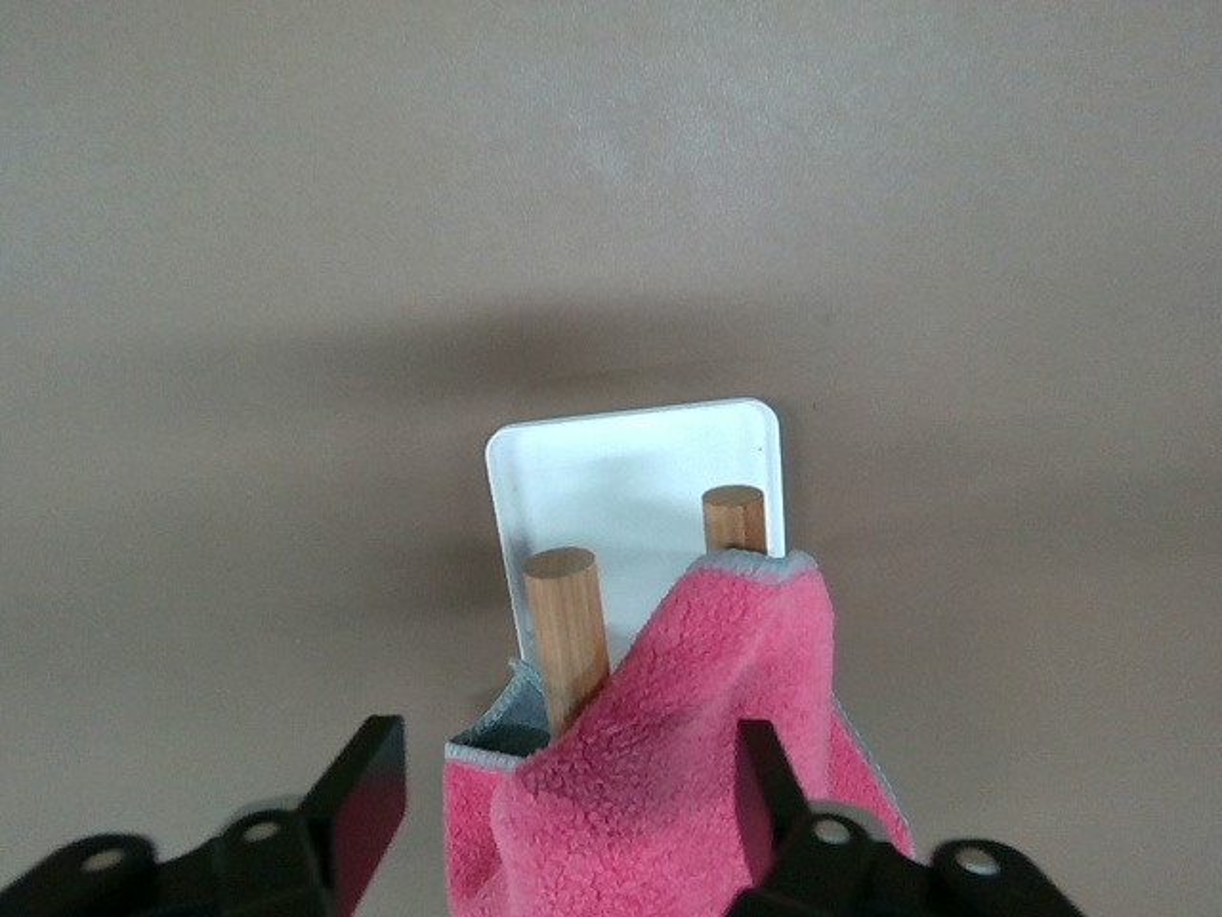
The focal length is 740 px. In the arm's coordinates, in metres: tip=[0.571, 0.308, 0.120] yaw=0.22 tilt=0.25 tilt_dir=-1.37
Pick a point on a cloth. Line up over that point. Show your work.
Cloth: pixel (671, 791)
Spot straight below the gripper: (570, 746)
Offset right in the picture ≈ 0.021 m
Offset up in the picture ≈ -0.003 m
Picture right, in the arm's axes = (cos(yaw), sin(yaw)) = (cos(0.22), sin(0.22)) = (0.976, 0.218)
Picture up, in the arm's axes = (-sin(yaw), cos(yaw)) = (-0.218, 0.976)
Move = offset right × picture right + offset up × picture up = 0.021 × (0.976, 0.218) + (-0.003) × (-0.218, 0.976) = (0.021, 0.002) m
Target = tip + move = (0.571, 0.308) + (0.021, 0.002) = (0.592, 0.310) m
Length of the move = √(0.021² + 0.002²) = 0.021 m
Lined up before the move (within 0.02 m)? 0.021 ≥ 0.02, so no
